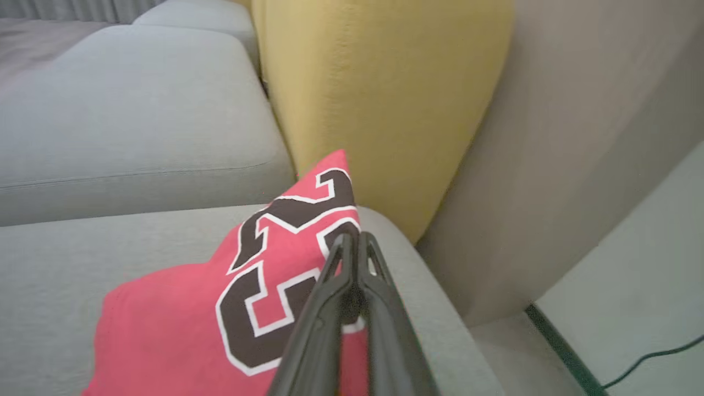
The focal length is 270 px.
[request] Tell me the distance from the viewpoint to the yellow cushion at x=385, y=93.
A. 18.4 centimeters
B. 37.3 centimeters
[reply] B. 37.3 centimeters
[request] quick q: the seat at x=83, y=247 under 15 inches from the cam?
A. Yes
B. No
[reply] A. Yes
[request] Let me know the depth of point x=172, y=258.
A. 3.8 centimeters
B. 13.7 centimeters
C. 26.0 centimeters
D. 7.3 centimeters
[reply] C. 26.0 centimeters
